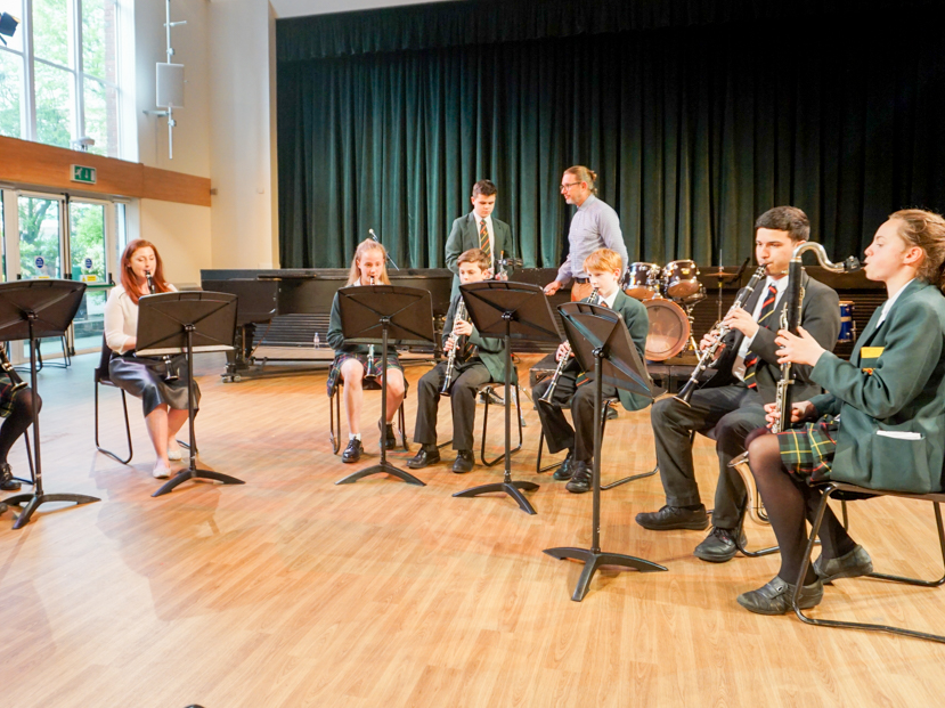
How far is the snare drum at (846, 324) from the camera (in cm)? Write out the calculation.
Edges: (848, 300), (847, 342)
Actual span ~ 34.0 cm
Span in pixels = sqrt((848 - 847)**2 + (342 - 300)**2) = 42 px
Focal length ~ 780 px
Depth = focal length * actual span / span in pixels = 780 * 34.0 / 42 = 631.4 cm
